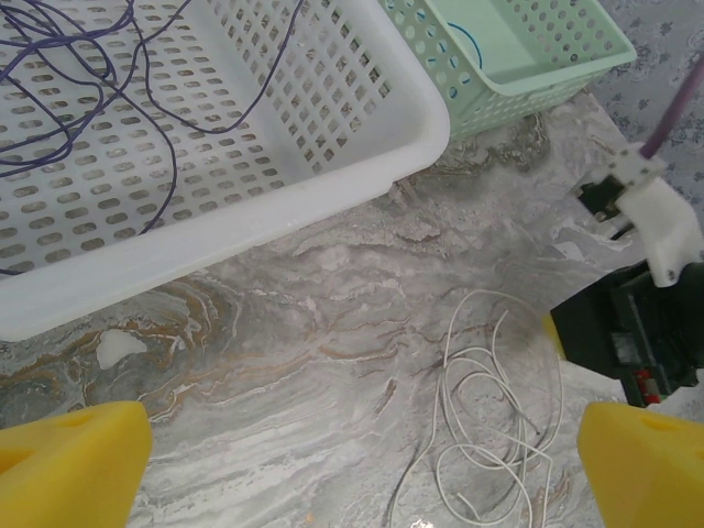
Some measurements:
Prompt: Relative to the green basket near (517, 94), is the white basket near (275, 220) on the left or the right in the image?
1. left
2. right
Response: 1

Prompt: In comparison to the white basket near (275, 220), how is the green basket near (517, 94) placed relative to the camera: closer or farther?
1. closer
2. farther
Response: 2

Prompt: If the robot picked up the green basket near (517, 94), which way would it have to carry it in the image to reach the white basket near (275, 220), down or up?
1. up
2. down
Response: 2

